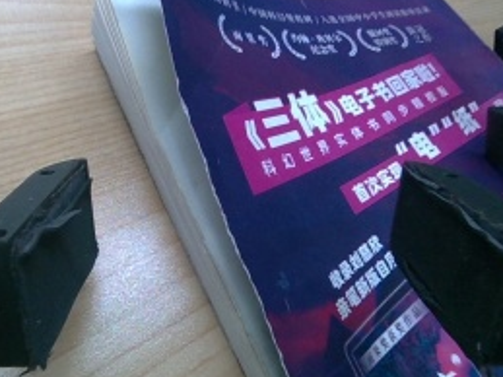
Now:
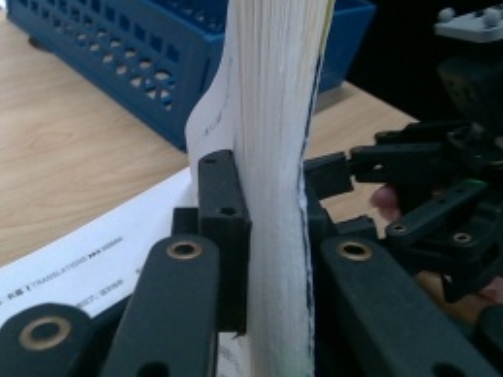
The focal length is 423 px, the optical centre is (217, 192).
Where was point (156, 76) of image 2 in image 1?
out of view
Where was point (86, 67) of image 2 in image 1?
out of view
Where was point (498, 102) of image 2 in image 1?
out of view
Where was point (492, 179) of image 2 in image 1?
out of view
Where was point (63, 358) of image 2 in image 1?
on the gripper
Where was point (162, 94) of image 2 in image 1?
out of view
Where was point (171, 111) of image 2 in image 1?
out of view
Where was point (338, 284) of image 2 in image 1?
on the gripper
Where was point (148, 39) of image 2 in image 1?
out of view
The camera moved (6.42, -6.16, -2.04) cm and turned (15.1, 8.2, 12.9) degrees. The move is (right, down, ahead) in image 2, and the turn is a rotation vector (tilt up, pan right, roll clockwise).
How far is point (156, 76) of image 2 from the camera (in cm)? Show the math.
Same point in image 1: out of view, so can't triangulate
Depth: about 30.5 cm
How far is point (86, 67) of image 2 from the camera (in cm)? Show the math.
Same point in image 1: out of view, so can't triangulate
Depth: about 35.4 cm
